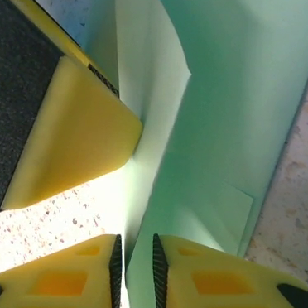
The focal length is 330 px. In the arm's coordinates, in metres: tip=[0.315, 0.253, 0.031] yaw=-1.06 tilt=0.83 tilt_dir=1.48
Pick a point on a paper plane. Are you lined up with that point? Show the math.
Paper plane: at (239, 52)
Going straight down, the gripper lands at: (184, 229)
Gap right in the image ≈ 0.020 m
Gap up in the image ≈ 0.056 m
Image right, in the arm's axes = (cos(yaw), sin(yaw)) = (cos(-1.06), sin(-1.06)) = (0.489, -0.872)
Image up, in the arm's axes = (-sin(yaw), cos(yaw)) = (0.872, 0.489)
Move = gap right × image right + gap up × image up = 0.020 × (0.489, -0.872) + 0.056 × (0.872, 0.489) = (0.059, 0.010) m
Goal = tip + move = (0.315, 0.253) + (0.059, 0.010) = (0.374, 0.263) m
Length of the move = √(0.059² + 0.010²) = 0.060 m
Lined up (within 0.02 m)? 0.060 ≥ 0.02, so no
